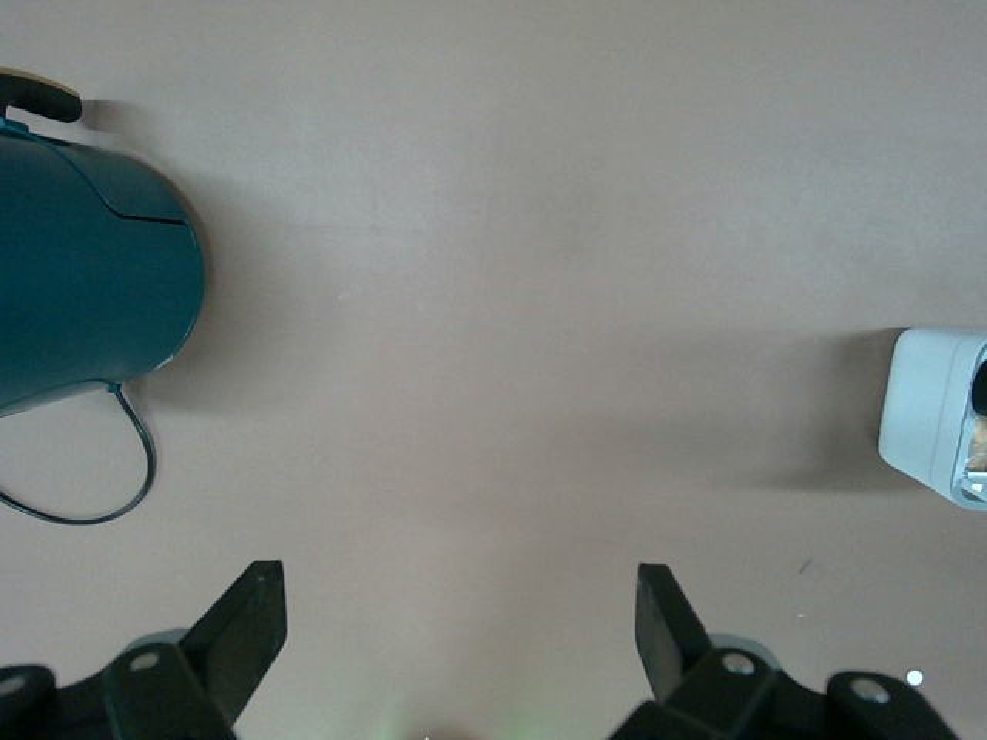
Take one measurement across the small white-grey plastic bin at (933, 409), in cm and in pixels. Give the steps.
Physical size ≈ 14.7 cm
Edge pixels: (932, 329), (932, 489)
Apparent size = 489 − 329 = 160 px
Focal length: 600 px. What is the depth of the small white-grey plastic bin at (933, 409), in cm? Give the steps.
Depth = focal length × physical size / apparent size = 600 × 14.7 / 160 = 55.1 cm
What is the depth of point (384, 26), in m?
0.557
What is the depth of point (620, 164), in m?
0.574
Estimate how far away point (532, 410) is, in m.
0.623
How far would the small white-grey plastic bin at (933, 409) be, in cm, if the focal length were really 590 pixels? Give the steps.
Depth = focal length × physical size / apparent size = 590 × 14.7 / 160 = 54.2 cm
